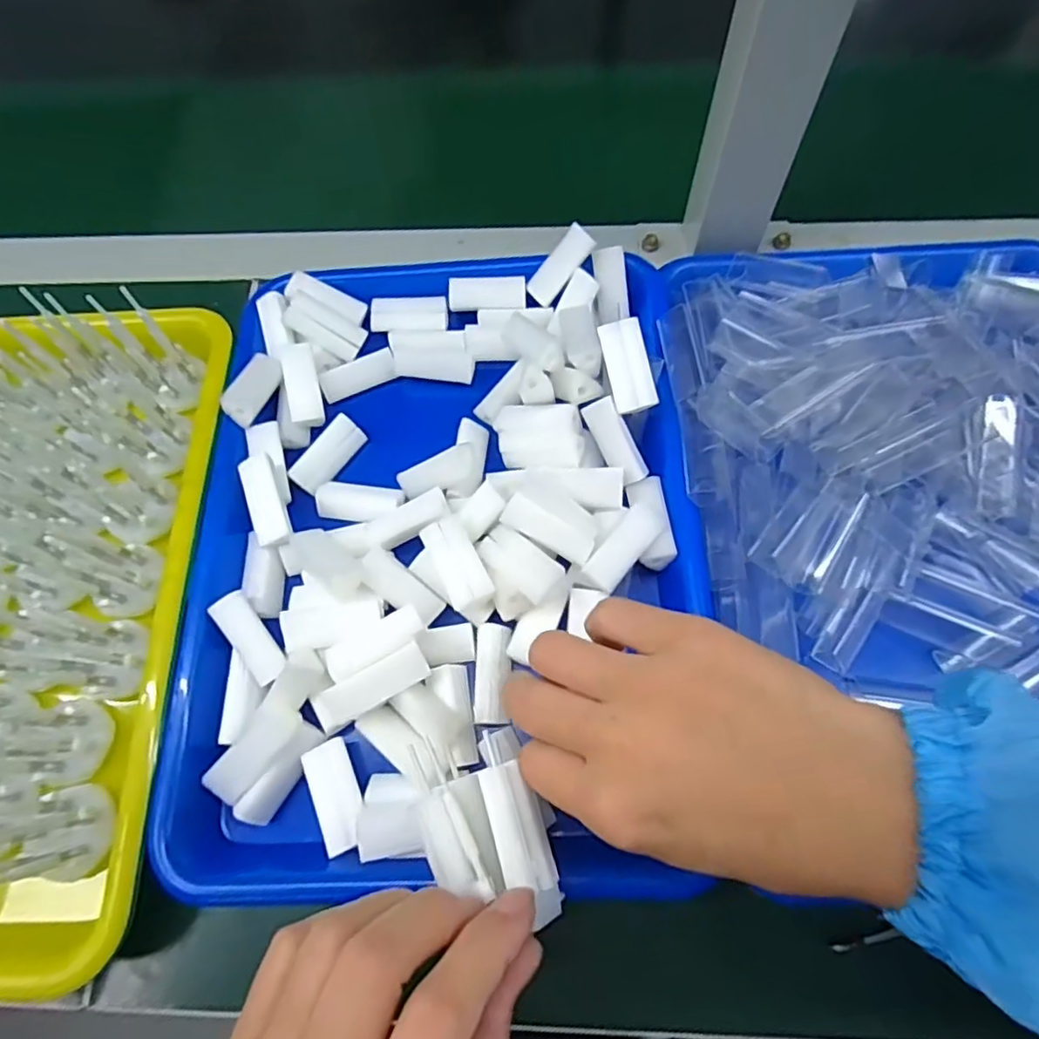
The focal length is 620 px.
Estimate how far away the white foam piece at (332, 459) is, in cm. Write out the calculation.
Edge pixels: (355, 424), (299, 487)
Physical span ≈ 4.7 cm
Span in pixels = √((355 - 299)² + (487 - 424)²) = 84 px
Distance = focal length · physical span / span in pixels = 620 · 4.7 / 84 = 34.7 cm
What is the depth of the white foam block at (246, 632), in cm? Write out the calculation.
Edge pixels: (221, 597), (276, 678)
Physical span ≈ 4.7 cm
Span in pixels = √((276 - 221)² + (678 - 597)²) = 98 px
Distance = focal length · physical span / span in pixels = 620 · 4.7 / 98 = 29.7 cm
